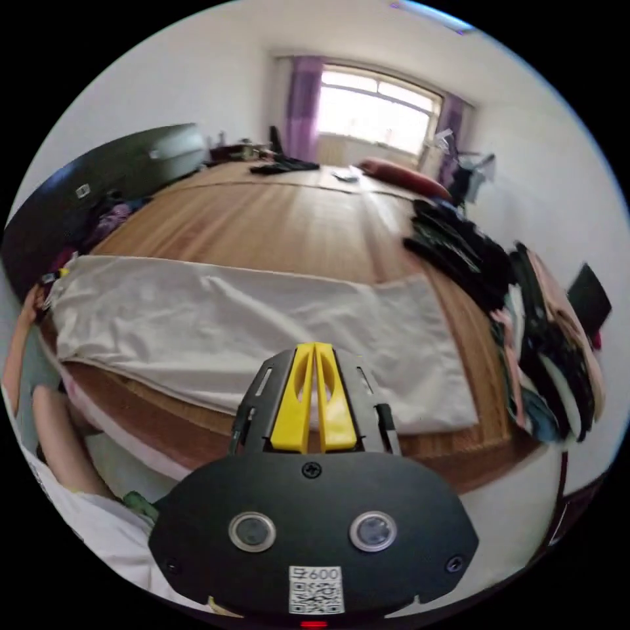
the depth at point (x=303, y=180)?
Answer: 160.2 centimetres
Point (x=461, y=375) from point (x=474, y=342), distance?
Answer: 19.5 centimetres
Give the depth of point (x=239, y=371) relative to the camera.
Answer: 45.2 centimetres
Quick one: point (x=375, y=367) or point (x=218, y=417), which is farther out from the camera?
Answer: Point (x=375, y=367)
